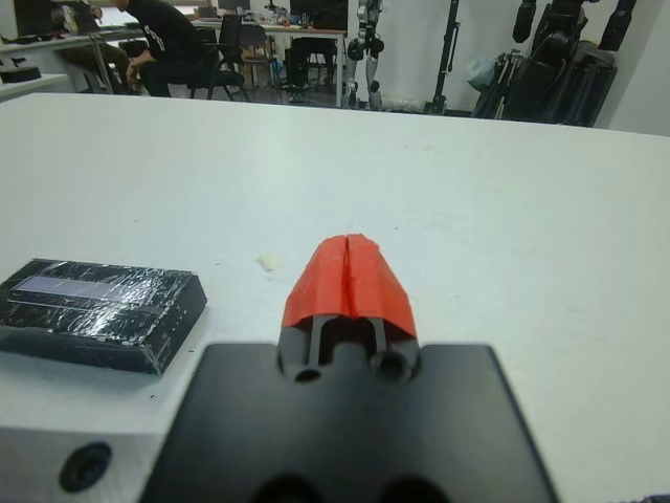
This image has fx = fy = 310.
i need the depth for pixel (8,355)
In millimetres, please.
166 millimetres
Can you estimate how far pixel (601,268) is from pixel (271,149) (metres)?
0.393 metres
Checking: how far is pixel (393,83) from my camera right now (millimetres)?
2836 millimetres
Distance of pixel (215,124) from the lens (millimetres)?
516 millimetres
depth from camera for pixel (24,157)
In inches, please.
15.6 inches
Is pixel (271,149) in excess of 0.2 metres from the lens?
yes
